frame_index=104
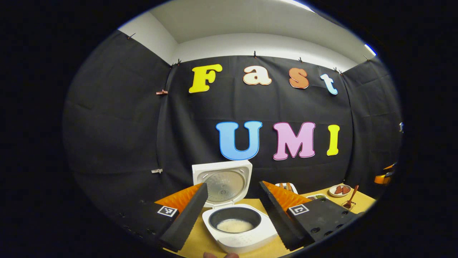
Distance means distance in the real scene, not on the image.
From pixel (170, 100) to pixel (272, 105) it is 85.0 cm.
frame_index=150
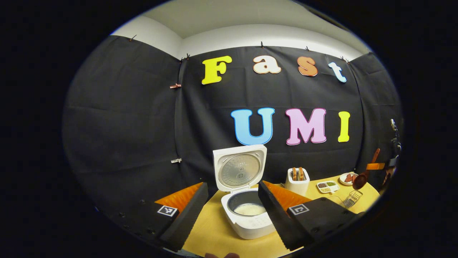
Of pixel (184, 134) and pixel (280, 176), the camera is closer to pixel (280, 176).
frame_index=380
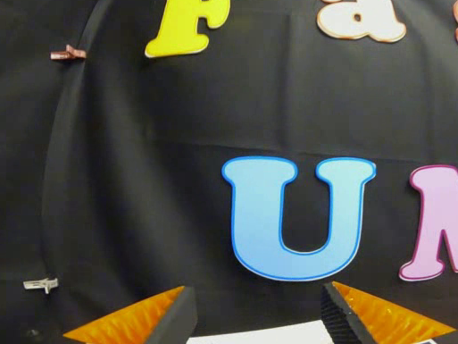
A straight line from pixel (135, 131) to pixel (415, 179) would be 65.2 cm long.
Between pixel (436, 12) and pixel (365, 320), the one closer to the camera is pixel (365, 320).
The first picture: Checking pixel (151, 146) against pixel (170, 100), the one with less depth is pixel (151, 146).
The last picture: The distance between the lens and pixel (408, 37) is 53.3 cm.
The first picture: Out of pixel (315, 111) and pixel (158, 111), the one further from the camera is pixel (158, 111).
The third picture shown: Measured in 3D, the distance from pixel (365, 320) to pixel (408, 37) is 73.9 cm.
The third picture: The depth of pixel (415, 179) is 50.7 cm.
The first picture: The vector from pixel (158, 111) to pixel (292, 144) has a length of 109.8 cm.
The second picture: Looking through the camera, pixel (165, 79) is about 79.9 cm away.
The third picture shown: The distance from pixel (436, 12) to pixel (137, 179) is 94.2 cm.
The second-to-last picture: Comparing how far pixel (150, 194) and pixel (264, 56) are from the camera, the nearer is pixel (150, 194).
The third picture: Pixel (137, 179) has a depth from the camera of 65.0 cm.
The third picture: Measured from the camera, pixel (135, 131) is 66.5 cm away.
